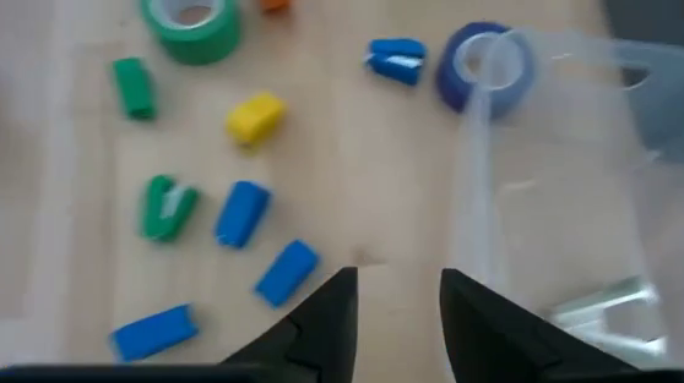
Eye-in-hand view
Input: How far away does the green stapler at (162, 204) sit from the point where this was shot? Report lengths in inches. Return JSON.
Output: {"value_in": 9.1}
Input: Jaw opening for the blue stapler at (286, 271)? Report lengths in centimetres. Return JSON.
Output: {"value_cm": 2.0}
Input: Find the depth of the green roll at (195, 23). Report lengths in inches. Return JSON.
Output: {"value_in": 10.0}
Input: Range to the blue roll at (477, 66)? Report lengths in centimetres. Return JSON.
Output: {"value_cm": 26.5}
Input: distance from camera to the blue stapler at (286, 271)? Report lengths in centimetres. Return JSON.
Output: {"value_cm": 21.9}
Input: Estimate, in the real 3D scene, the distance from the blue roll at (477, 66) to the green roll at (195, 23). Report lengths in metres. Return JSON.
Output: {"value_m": 0.186}
